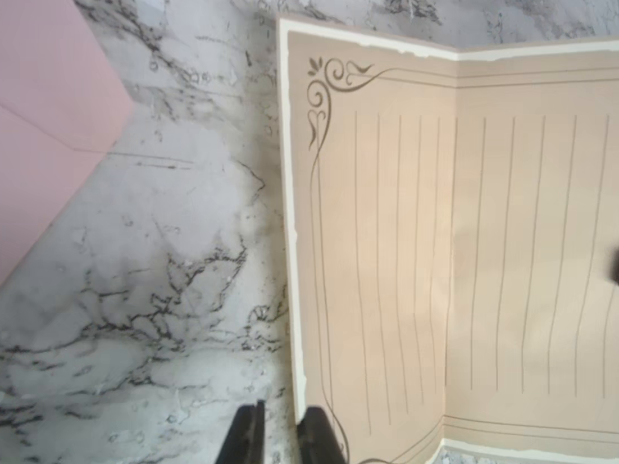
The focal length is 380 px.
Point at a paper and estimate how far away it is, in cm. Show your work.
Position in the image: (479, 171)
Edges: (492, 454), (504, 46)
Apparent span = √((504 − 492)² + (454 − 46)²) = 408 px
Actual span ≈ 17.4 cm
Depth = focal length × actual span ÷ apparent span = 380 × 17.4 ÷ 408 = 16.2 cm
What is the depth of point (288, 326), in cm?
15.1
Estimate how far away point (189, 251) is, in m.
0.13
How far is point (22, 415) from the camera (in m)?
0.10
